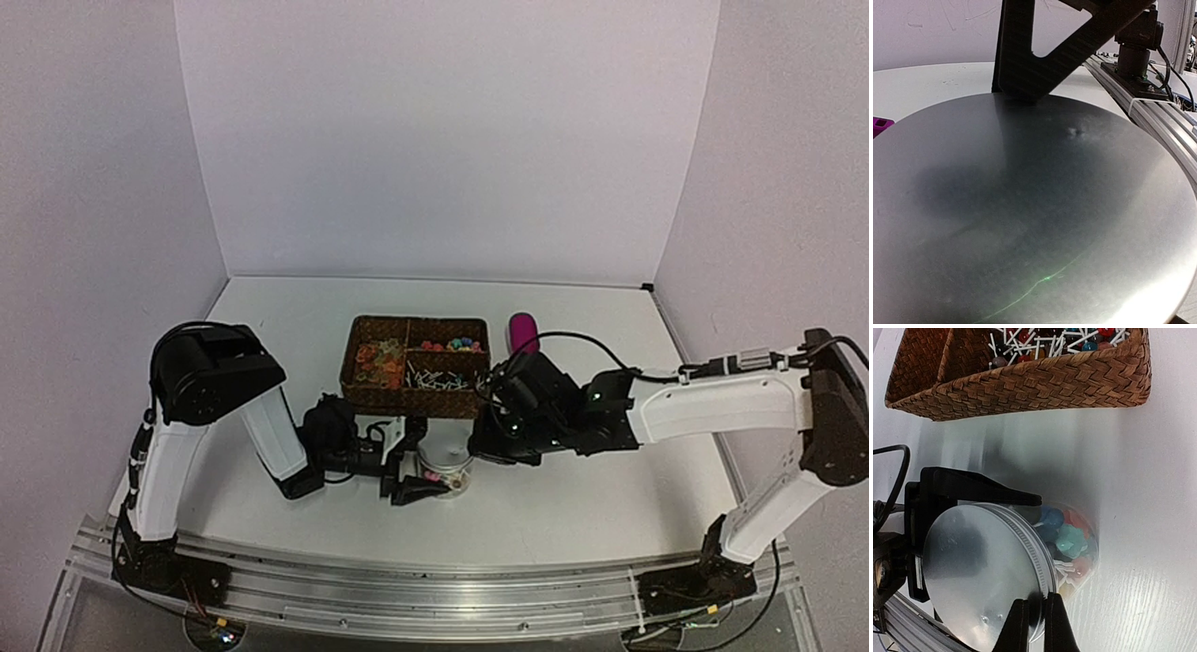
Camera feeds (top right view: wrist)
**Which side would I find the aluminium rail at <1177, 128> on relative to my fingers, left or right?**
right

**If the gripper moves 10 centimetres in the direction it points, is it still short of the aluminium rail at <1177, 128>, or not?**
yes

